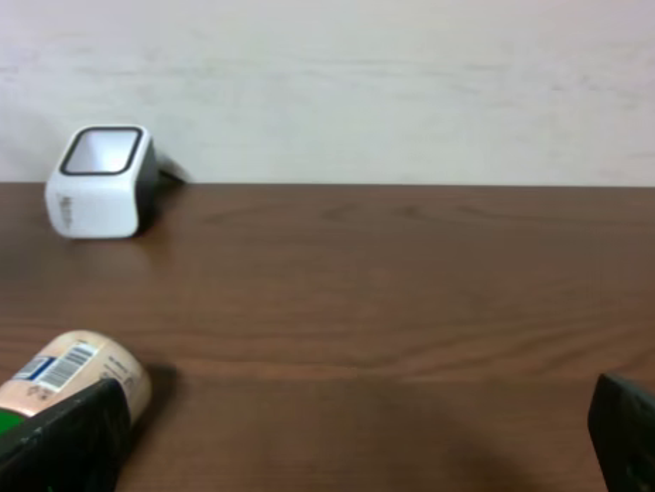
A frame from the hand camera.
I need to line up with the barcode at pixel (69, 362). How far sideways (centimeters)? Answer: left by 14.8
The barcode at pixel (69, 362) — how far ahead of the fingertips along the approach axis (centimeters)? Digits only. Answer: 11.8
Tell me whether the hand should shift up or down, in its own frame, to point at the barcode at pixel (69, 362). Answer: down
